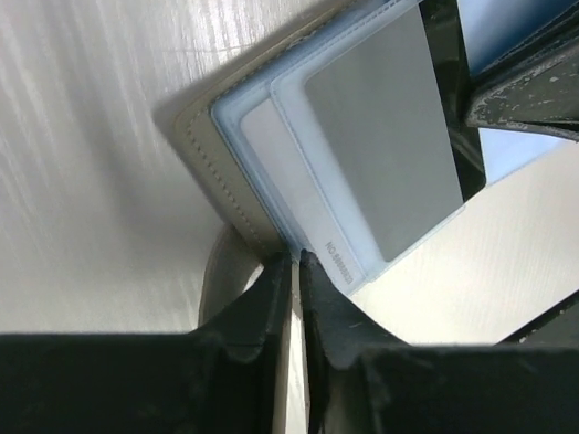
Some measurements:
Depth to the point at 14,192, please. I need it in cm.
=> 10.4cm
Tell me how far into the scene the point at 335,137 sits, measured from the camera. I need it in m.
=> 0.130m
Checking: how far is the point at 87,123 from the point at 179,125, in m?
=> 0.022m
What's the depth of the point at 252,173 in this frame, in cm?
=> 12.5cm
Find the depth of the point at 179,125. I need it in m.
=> 0.115m
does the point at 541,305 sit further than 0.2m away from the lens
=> Yep
